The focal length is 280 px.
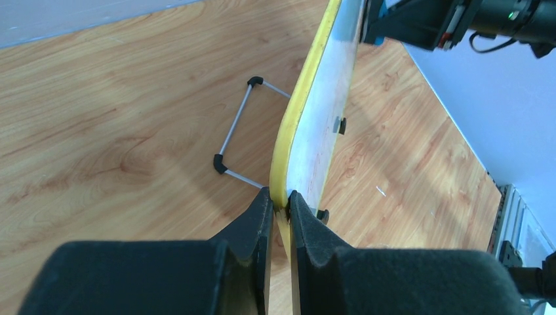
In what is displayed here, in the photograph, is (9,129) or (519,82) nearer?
(9,129)

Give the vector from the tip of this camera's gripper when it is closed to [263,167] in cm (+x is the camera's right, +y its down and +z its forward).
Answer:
(-2.6, -0.9, 22.8)

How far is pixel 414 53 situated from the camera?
772 millimetres

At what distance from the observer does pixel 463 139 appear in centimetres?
72.2

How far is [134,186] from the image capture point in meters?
0.29

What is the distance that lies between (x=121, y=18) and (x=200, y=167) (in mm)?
203

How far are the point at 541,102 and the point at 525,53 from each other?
12.7 cm

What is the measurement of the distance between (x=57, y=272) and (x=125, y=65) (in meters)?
0.35

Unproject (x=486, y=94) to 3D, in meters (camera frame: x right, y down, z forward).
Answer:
(0.527, -0.171, 0.724)

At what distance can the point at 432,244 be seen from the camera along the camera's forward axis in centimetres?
52.5

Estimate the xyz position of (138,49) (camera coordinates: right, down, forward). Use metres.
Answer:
(-0.173, -0.132, 0.335)

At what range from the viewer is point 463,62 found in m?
0.72

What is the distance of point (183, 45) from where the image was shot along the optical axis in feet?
1.21

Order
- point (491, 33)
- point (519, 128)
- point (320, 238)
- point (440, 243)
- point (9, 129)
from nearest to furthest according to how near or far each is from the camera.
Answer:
point (320, 238) → point (9, 129) → point (491, 33) → point (440, 243) → point (519, 128)

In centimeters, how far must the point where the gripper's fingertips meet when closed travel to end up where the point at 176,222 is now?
19.6

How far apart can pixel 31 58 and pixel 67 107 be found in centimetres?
5.7

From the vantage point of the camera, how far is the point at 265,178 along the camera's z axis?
0.37 m

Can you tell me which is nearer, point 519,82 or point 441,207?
point 441,207

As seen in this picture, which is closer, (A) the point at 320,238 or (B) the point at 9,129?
(A) the point at 320,238

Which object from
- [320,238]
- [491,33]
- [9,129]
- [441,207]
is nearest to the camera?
[320,238]

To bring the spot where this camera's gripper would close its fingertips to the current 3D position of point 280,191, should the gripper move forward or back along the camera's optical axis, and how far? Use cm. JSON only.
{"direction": "back", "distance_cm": 3.4}

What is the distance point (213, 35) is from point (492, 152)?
81.0cm

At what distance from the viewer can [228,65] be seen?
399 millimetres

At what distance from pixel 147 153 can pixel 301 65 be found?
293 millimetres

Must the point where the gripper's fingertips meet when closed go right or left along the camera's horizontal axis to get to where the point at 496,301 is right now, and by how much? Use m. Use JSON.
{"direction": "right", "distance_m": 0.024}

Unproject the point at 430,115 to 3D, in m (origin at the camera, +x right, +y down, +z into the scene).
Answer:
(0.350, -0.107, 0.667)

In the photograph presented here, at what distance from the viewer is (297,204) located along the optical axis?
4.54 inches
